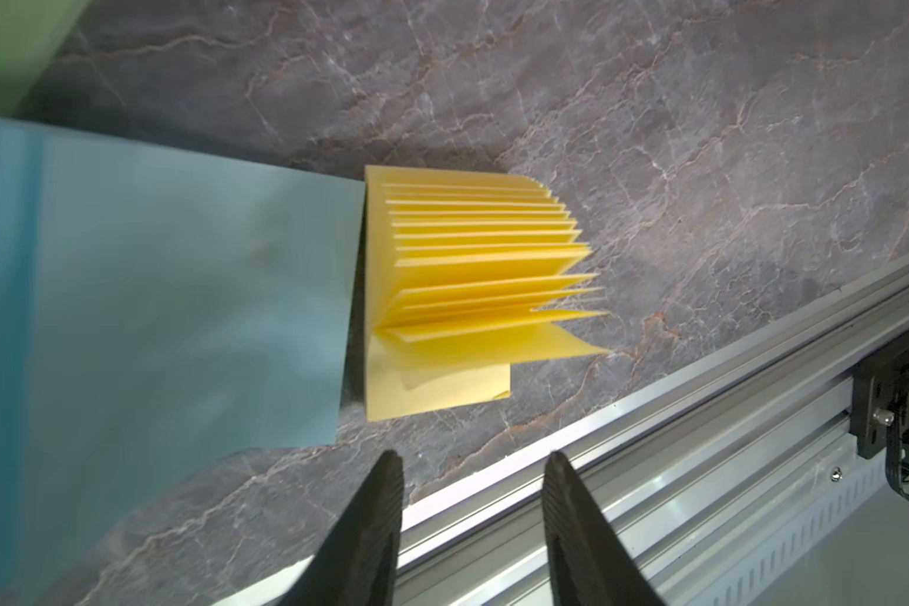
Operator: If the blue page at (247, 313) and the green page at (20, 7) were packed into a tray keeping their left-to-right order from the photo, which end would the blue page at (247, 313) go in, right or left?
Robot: Right.
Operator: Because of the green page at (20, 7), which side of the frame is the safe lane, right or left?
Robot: Right.
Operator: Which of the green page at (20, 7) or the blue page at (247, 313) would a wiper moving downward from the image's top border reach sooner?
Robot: The green page.
